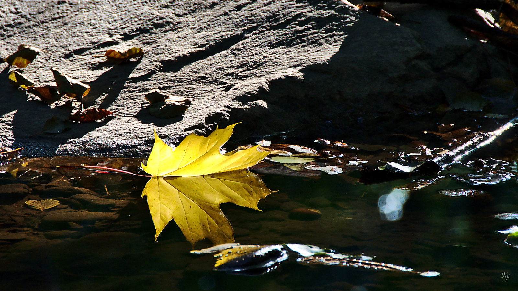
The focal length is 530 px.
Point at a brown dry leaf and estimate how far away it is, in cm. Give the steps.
Position in the image: (89, 115)
Endpoints: (68, 118), (113, 112)
Size in the image = √((113 − 68)² + (118 − 112)²) = 45 px
True size ≈ 5.0 cm
Distance from the camera = focal length × true size ÷ size in the image = 530 × 5.0 ÷ 45 = 58.9 cm
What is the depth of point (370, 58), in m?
0.67
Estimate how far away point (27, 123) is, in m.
0.57
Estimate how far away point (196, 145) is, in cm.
44.3
